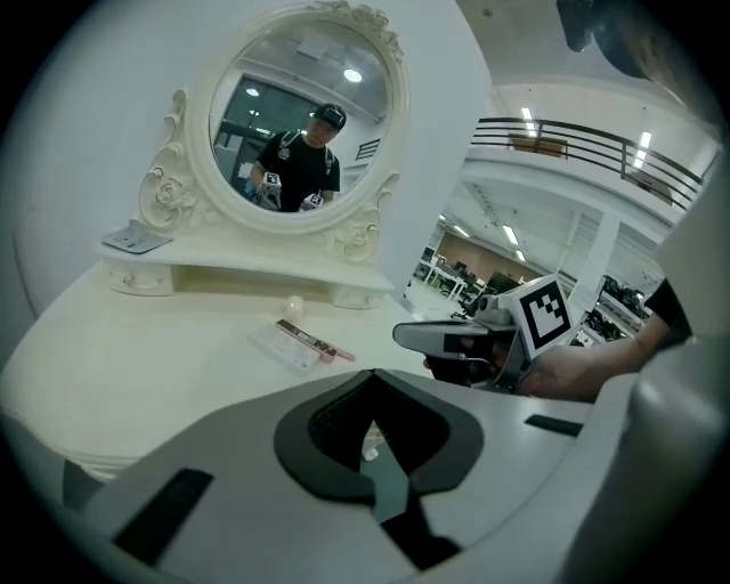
(1) So how far away from us is point column 212, row 314 in this picture?
(a) 265 millimeters
(b) 564 millimeters
Solution: (a)
(2) the depth at point column 313, row 288?
(a) 274 millimeters
(b) 518 millimeters
Solution: (b)
(3) Work out how far point column 222, row 338 is from the camera's viewpoint.
(a) 120 millimeters
(b) 235 millimeters
Solution: (b)
(4) Camera-to-point column 470, row 258 range?
(a) 6675 millimeters
(b) 4004 millimeters
Solution: (b)
(5) Now determine: point column 272, row 382 or point column 359, row 208, which is farther from the camera?
(a) point column 272, row 382
(b) point column 359, row 208
Solution: (b)
(6) What's the depth to point column 269, row 226?
(a) 784 millimeters
(b) 375 millimeters
Solution: (b)
